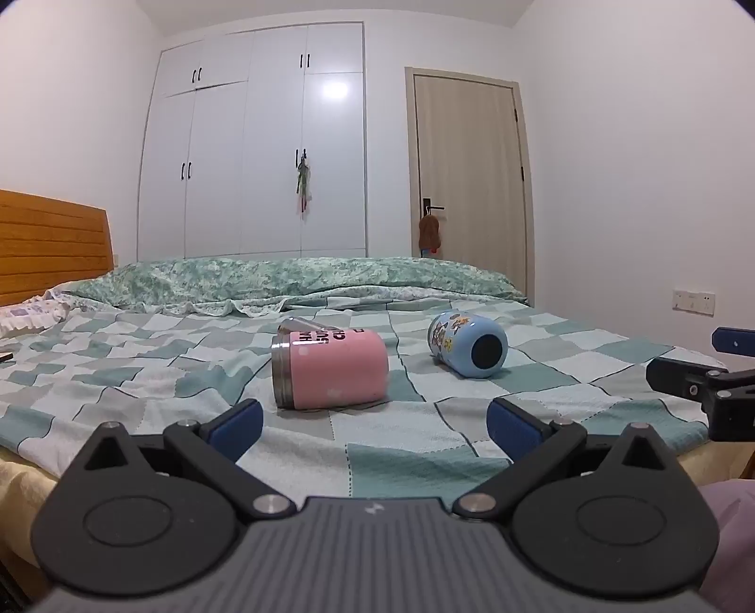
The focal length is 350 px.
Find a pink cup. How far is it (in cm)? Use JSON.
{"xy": [321, 369], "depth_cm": 33.2}
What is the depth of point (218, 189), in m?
2.166
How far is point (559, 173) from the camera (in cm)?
200.7
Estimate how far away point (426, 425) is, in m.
0.295
